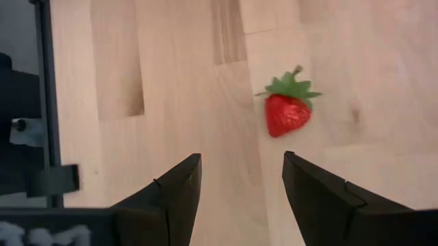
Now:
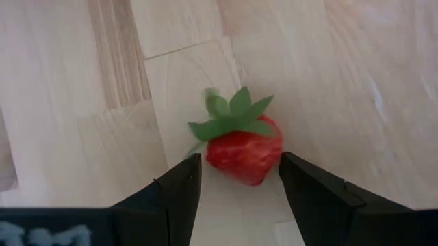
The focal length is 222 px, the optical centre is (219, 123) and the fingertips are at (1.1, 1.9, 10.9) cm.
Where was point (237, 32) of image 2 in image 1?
[309, 21]
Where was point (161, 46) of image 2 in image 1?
[257, 26]
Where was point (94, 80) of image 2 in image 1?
[208, 46]
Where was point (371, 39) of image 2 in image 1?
[400, 30]
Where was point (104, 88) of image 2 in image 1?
[214, 51]
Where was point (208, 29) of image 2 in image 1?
[289, 18]
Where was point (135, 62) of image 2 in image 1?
[238, 35]
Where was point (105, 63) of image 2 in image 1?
[217, 35]
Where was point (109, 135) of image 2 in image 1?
[214, 82]
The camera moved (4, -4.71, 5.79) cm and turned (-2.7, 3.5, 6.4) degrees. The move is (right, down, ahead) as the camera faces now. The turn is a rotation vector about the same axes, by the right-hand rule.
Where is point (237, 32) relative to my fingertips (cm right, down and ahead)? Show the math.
Match in image 1: (309, 21)
Lens distortion: small
Corrected for the turn = (309, 21) rotated by (2.7, -3.5, -6.4) degrees = (283, 2)
Parallax in x = 283 - 237 = 46 px
Pixels from centre = 283 - 219 = 64 px
Depth = (focal length × move right - pixels from centre × move ahead) / parallax = (222 × 4 - 64 × 5.79) / 46 = (888 - 370.56) / 46 = 517.44 / 46 = 11.2 cm
Right of the camera = (x - centre x) × depth / focal length = (237 - 219) × 11.2 / 222 = 0.9 cm
Down from the camera = (y - centre y) × depth / focal length = (32 - 123) × 11.2 / 222 = -4.6 cm
Offset = (right, down, depth) - fingertips = (0.9, -4.6, 11.2) - (1.1, 1.9, 10.9) = (-0.2, -6.5, 0.3) cm
Is that point where the fingertips would close? no
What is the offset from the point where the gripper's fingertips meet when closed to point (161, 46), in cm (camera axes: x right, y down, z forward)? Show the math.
Match in image 1: (257, 26)
Lens distortion: small
Corrected for the turn = (257, 26) rotated by (2.7, -3.5, -6.4) degrees = (232, 11)
Parallax in x = 232 - 161 = 71 px
Pixels from centre = 232 - 219 = 13 px
Depth = (focal length × move right - pixels from centre × move ahead) / parallax = (222 × 4 - 13 × 5.79) / 71 = (888 - 75.27) / 71 = 812.73 / 71 = 11.4 cm
Right of the camera = (x - centre x) × depth / focal length = (161 - 219) × 11.4 / 222 = -3.0 cm
Down from the camera = (y - centre y) × depth / focal length = (46 - 123) × 11.4 / 222 = -4.0 cm
Offset = (right, down, depth) - fingertips = (-3.0, -4.0, 11.4) - (1.1, 1.9, 10.9) = (-4.1, -5.9, 0.5) cm
Is that point where the fingertips would close? no
